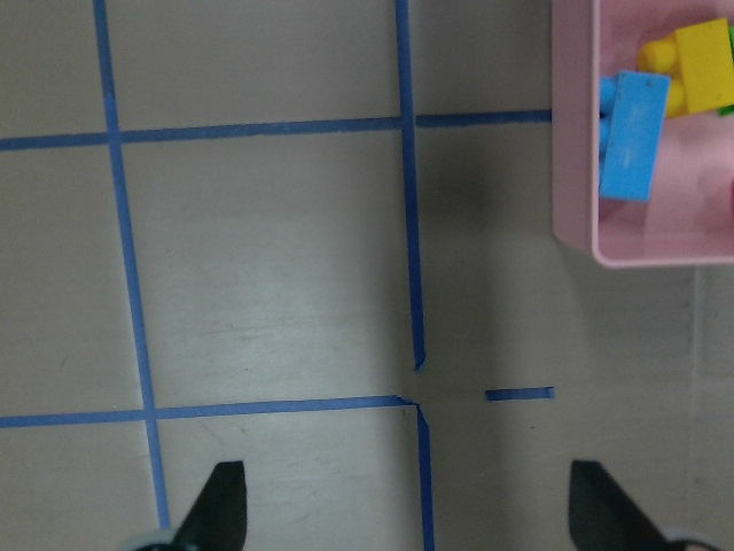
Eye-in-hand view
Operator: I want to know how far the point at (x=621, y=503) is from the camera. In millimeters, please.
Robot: ~120 millimeters.
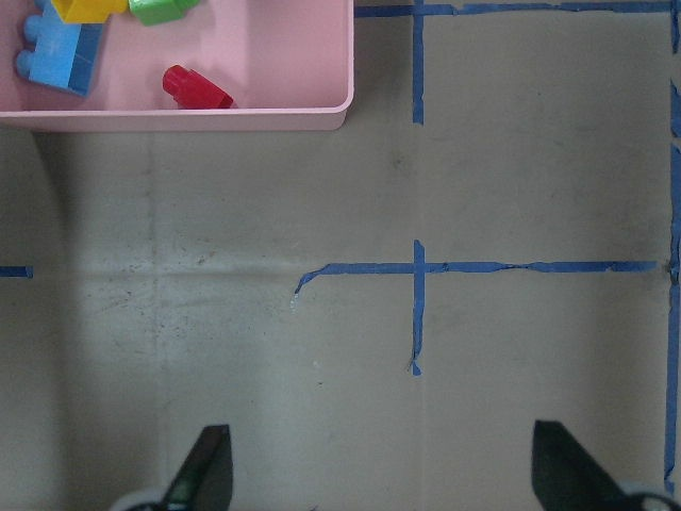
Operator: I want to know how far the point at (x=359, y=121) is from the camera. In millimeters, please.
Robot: ~464 millimeters.
